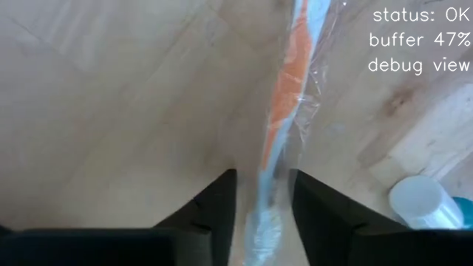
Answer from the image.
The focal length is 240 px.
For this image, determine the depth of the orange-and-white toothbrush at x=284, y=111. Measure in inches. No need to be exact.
4 inches
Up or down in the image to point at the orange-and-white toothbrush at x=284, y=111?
Up
